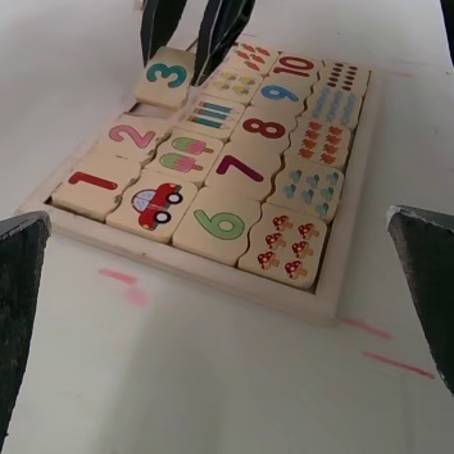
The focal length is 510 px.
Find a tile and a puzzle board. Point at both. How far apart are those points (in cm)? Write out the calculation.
Tile: at (219, 218), depth ≈ 20.7 cm
Puzzle board: at (231, 193), depth ≈ 21.9 cm
Gap in the image plane ≈ 1.2 cm
Depth gap = 21.9 − 20.7 = 1.2 cm
Straight-line distance = √(gap in the image plane² + depth gap²) = √(1.2² + 1.2²) = 1.7 cm
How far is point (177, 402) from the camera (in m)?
0.150
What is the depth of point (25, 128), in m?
0.252
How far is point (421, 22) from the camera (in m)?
0.389
